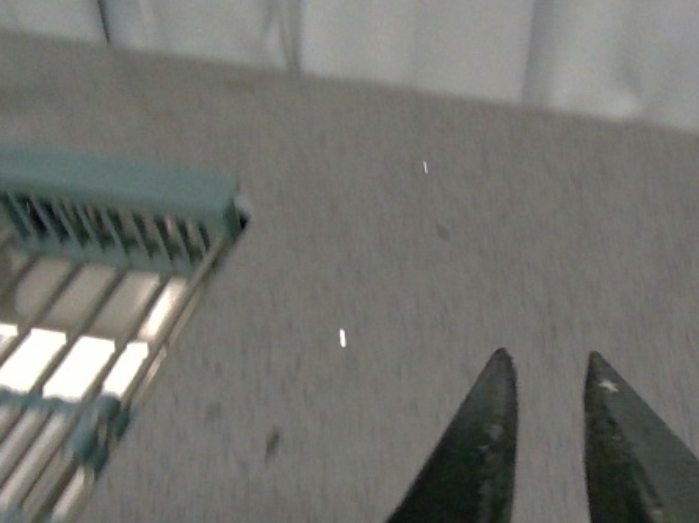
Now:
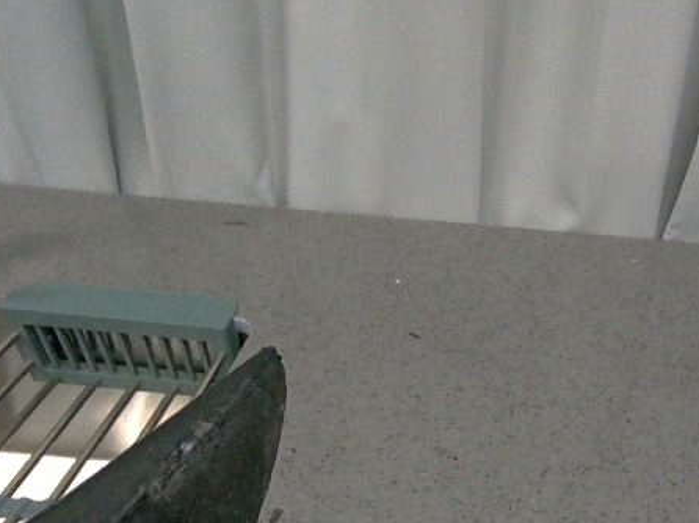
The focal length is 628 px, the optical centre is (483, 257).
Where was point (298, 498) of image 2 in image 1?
[301, 418]
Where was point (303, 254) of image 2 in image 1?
[317, 127]
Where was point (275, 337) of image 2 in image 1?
[280, 223]
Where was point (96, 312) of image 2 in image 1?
[78, 182]
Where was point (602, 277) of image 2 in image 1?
[664, 178]
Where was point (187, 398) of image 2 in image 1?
[183, 283]
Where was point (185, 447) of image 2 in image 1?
on the gripper
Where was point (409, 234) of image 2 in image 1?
[441, 111]
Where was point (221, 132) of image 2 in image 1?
out of view
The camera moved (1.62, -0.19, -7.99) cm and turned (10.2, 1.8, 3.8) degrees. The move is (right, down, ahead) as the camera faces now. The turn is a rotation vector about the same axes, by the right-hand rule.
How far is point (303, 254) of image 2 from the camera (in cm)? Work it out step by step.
Same point in image 1: (317, 127)
Lens distortion: small
Without the rotation = (317, 127) rotated by (-10.2, -1.8, -3.8) degrees = (295, 252)
Disparity in x = 295 − 303 = -8 px, too small to triangulate
Depth ≈ 60.6 cm
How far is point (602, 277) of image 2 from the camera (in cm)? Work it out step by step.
Same point in image 1: (664, 178)
Lens distortion: small
Without the rotation = (664, 178) rotated by (-10.2, -1.8, -3.8) degrees = (640, 279)
Disparity in x = 640 − 602 = 38 px
Pixels from centre = 640 − 483 = 157 px
Depth = (focal length × move right − pixels from centre × move ahead) / disparity = (628 × 1.62 − 157 × (-7.99)) / 38 = (1017.36 − (-1254.43)) / 38 = 2271.79 / 38 = 59.8 cm
